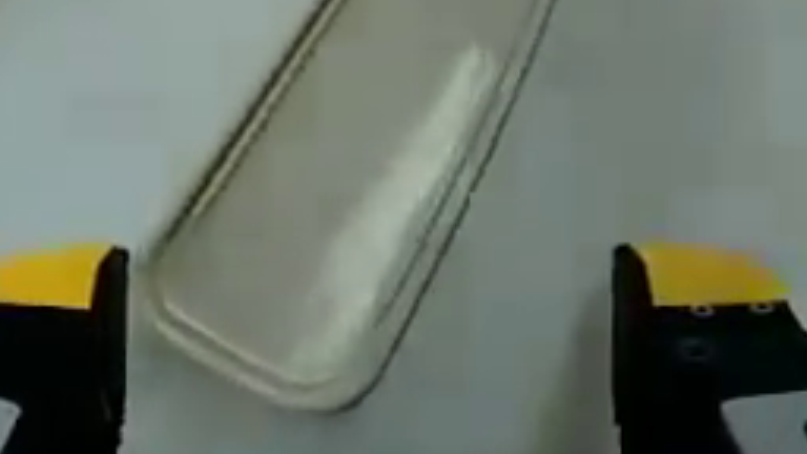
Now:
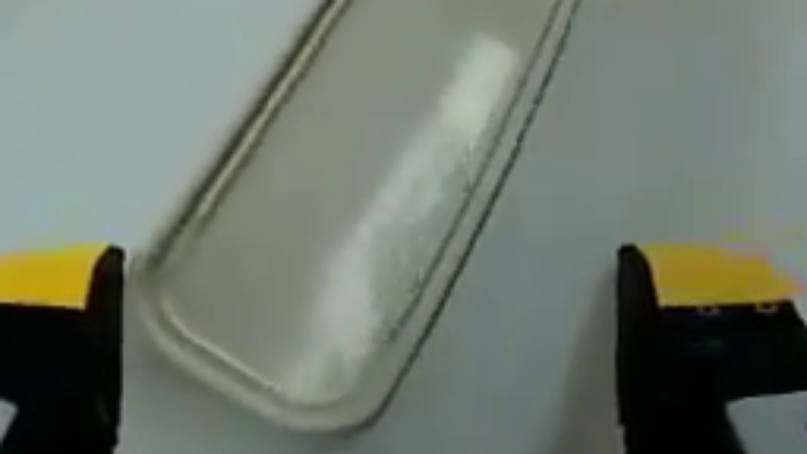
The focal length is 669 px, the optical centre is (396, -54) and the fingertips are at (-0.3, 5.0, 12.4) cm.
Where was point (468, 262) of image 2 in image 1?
[447, 254]
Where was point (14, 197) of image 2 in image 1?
[20, 202]
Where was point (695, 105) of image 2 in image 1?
[664, 113]
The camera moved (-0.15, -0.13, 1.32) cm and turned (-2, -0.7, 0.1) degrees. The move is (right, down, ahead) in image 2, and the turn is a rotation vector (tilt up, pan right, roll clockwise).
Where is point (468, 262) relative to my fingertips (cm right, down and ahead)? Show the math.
Same point in image 1: (447, 254)
Lens distortion: large, but it has little effect on this depth
Corrected for the turn = (447, 254) rotated by (2, 0.7, -0.1) degrees = (455, 226)
Shift in y = 226 − 262 = -36 px
Pixels from centre = 226 − (-54) = 280 px
Depth = (focal length × move down − pixels from centre × move ahead) ÷ shift = (669 × (-0.13) − 280 × 1.32) ÷ (-36) = (-86.97 − 369.6) ÷ (-36) = -456.57 ÷ (-36) = 12.7 cm
Right of the camera ≈ 1.5 cm
Down from the camera ≈ 6.5 cm
From the fingertips = (right, down, depth) − fingertips = (1.5, 6.5, 12.7) − (-0.3, 5.0, 12.4) = (1.8, 1.5, 0.3) cm
Between the fingers? maybe
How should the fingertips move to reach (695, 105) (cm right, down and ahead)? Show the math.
Same point in image 1: (664, 113)
Lens distortion: too large to triangulate
Estimated depth ≈ 14.6 cm
Right of the camera ≈ 7.2 cm
Down from the camera ≈ 3.8 cm
From the fingertips = (right, down, depth) − fingertips = (7.2, 3.8, 14.6) − (-0.3, 5.0, 12.4) = (7.5, -1.2, 2.2) cm
Between the fingers? no
